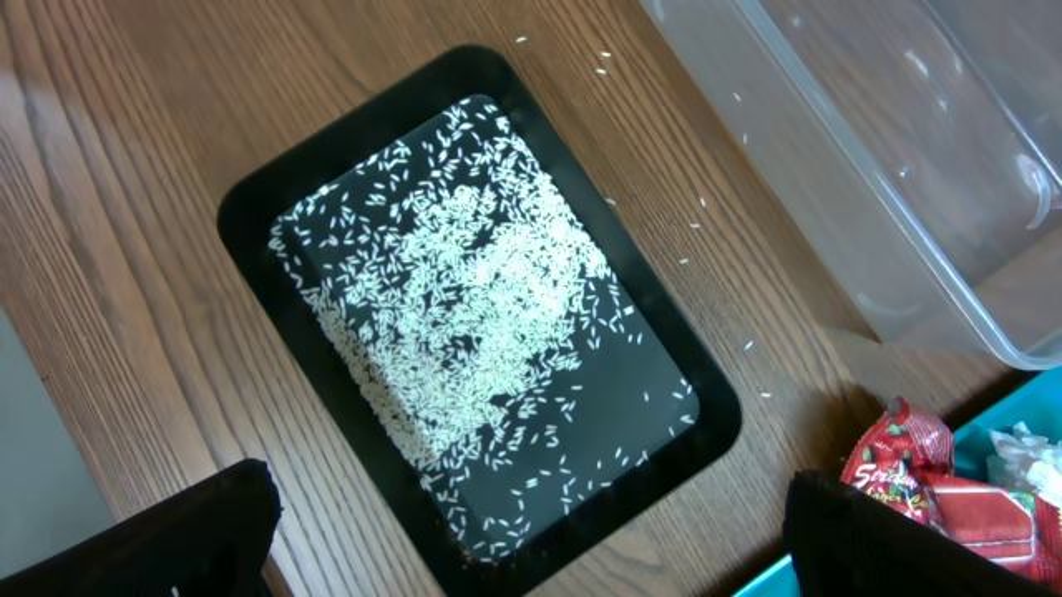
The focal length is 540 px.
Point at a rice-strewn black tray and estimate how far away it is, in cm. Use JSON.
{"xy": [711, 403], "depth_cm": 31.9}
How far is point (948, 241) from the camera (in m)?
0.341
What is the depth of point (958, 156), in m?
0.347
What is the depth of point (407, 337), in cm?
32.5
